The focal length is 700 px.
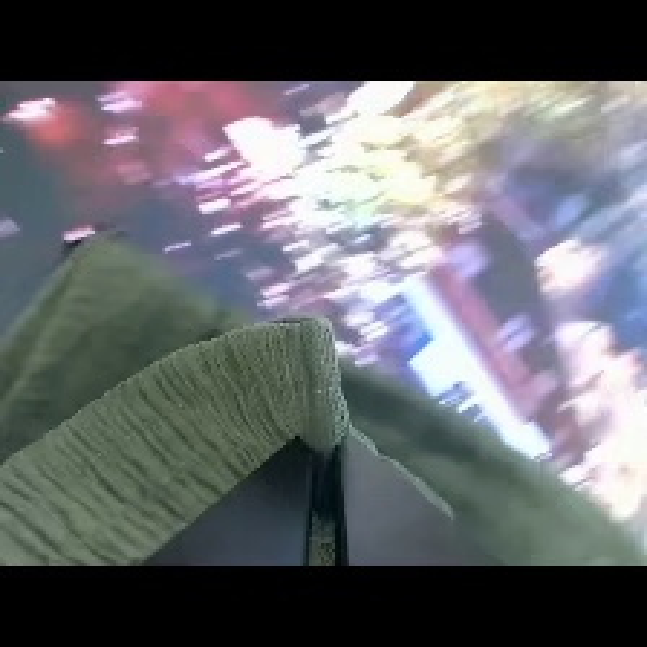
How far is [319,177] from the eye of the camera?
0.315m

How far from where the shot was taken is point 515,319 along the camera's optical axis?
0.345 metres

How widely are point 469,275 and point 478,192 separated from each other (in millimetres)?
41

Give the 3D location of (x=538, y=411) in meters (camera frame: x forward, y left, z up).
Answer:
(0.350, -0.119, -0.039)

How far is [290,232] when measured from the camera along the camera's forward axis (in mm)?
312

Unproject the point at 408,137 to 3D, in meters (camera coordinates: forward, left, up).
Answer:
(0.327, -0.050, 0.093)

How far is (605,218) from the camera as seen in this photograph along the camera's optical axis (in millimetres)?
357

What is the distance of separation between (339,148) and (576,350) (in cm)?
15.9

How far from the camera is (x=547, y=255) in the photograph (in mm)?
348

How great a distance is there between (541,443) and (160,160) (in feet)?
0.752

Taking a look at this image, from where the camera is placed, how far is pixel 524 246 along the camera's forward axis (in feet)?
1.130

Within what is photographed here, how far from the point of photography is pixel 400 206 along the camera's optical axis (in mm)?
326

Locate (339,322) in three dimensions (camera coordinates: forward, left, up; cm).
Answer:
(32.0, -1.7, 0.6)

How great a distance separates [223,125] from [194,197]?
0.035 meters

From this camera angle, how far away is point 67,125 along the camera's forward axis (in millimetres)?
287

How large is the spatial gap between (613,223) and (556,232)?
1.39 inches

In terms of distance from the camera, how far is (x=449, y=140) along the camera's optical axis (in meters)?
0.332

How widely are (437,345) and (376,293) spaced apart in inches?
1.57
